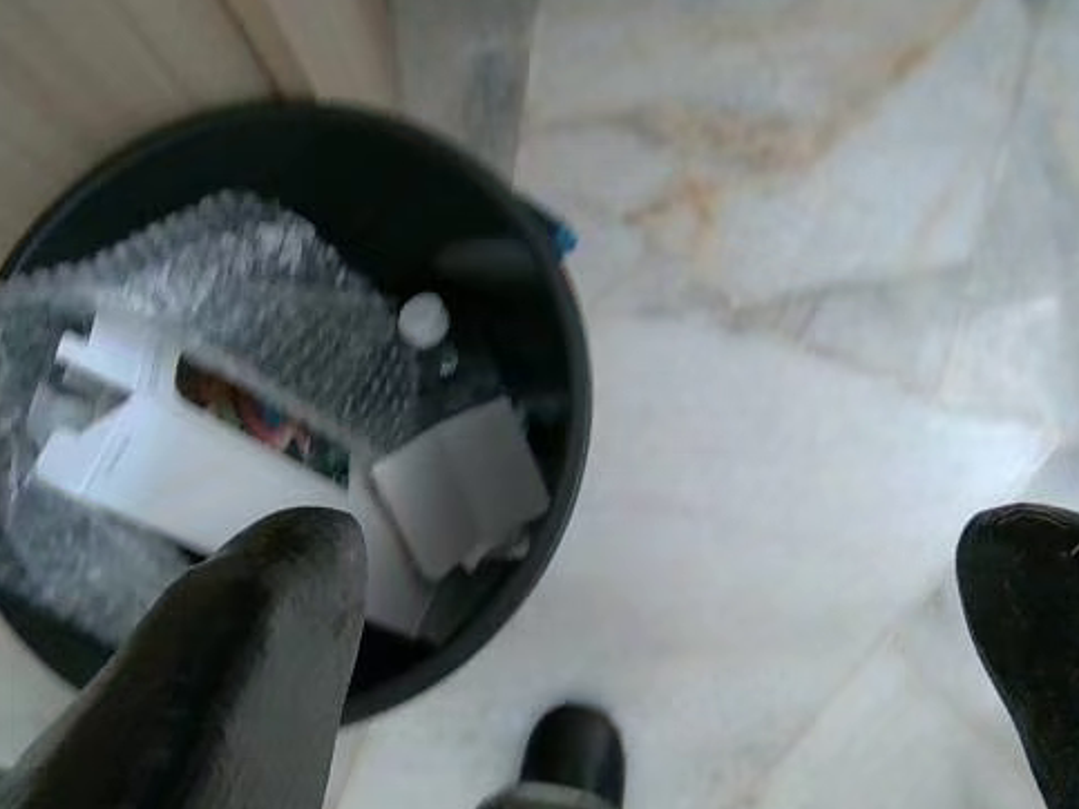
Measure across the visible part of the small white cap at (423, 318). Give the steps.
Actual size ≈ 3.3 cm
Edge pixels: (423, 293), (423, 349)
Size in pixels = 349 − 293 = 56 px
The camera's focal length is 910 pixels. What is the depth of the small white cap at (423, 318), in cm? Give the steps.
Distance from the camera = focal length × actual size / size in pixels = 910 × 3.3 / 56 = 53.6 cm
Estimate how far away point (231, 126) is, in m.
0.442
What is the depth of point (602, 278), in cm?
68.8
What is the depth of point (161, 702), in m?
0.061
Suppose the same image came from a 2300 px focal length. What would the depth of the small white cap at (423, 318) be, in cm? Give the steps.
Distance from the camera = focal length × actual size / size in pixels = 2300 × 3.3 / 56 = 135.5 cm
